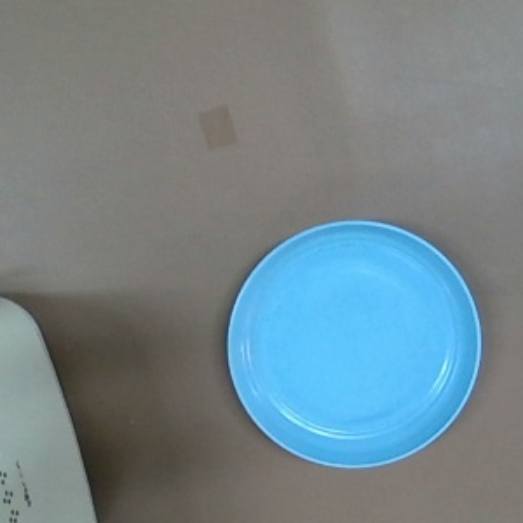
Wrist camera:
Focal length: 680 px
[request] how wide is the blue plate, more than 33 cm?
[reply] no
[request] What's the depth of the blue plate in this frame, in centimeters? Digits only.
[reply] 54.8
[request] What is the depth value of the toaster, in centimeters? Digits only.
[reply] 46.7
